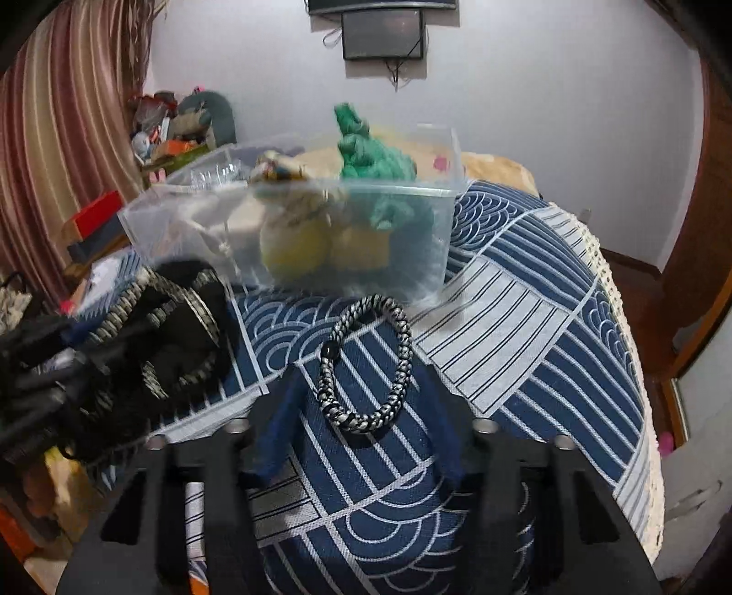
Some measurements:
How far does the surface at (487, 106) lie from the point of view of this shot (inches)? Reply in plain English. From the viewpoint of this photo, the surface at (487, 106) is 41.2 inches away.
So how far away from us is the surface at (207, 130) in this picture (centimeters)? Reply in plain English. The distance from the camera to the surface at (207, 130) is 128.3 centimeters.
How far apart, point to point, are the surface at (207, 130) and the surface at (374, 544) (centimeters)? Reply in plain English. From the surface at (207, 130) to the surface at (374, 544) it is 188.7 centimeters.
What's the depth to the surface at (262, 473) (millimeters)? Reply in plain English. The camera is separated from the surface at (262, 473) by 62 millimeters.
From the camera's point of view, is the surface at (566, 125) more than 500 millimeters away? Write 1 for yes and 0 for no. 1
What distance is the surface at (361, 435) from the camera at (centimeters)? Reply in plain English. In this image, the depth of the surface at (361, 435) is roughly 10.6 centimeters.
